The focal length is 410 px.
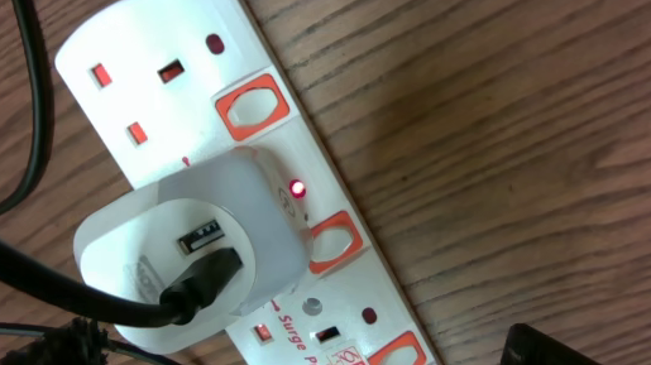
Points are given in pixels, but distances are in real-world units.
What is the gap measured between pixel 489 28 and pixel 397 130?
4.9cm

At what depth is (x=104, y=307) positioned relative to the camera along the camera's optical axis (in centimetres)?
7.0

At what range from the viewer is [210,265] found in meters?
0.102

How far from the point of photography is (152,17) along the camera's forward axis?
13.1cm

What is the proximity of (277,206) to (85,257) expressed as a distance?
60mm

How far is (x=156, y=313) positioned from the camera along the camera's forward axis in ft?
0.268

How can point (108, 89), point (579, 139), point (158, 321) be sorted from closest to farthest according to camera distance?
point (158, 321), point (108, 89), point (579, 139)

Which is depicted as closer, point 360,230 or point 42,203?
point 360,230

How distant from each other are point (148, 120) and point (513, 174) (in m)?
0.138

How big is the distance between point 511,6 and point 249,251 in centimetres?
12.6

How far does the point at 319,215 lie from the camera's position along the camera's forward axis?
146 mm

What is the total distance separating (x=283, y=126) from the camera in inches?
5.54

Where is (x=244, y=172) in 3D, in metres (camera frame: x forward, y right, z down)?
(0.114, -0.023, -0.003)

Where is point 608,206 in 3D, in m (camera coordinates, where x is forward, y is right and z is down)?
(0.165, 0.111, 0.010)

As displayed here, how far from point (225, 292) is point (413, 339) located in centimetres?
8.3

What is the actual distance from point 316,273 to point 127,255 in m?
0.065

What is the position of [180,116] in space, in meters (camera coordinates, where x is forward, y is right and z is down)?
(0.138, -0.050, -0.022)

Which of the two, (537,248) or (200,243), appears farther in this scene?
(537,248)

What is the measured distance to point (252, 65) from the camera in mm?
137

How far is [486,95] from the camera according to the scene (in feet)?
0.516

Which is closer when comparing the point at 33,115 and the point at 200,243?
the point at 200,243

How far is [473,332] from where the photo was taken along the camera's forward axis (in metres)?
0.179

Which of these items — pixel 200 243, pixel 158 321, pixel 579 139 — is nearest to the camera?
pixel 158 321
